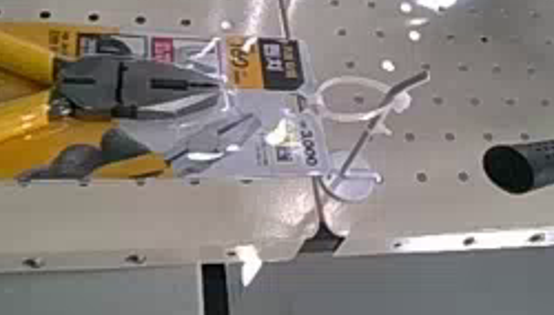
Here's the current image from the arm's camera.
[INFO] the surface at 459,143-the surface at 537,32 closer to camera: the surface at 459,143
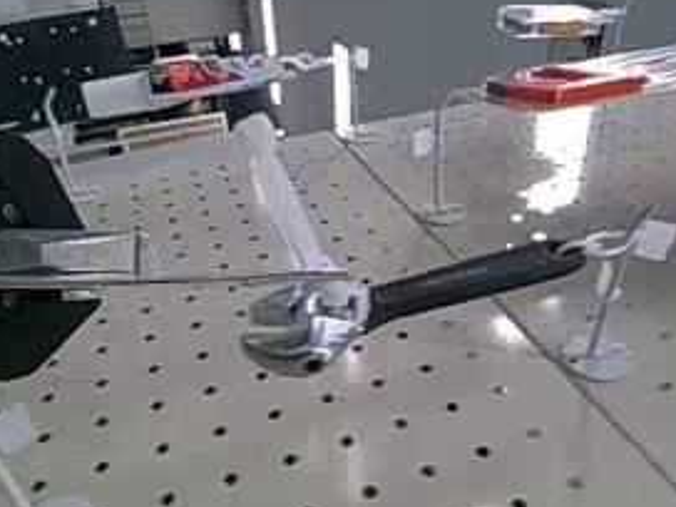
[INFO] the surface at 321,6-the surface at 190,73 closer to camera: the surface at 190,73
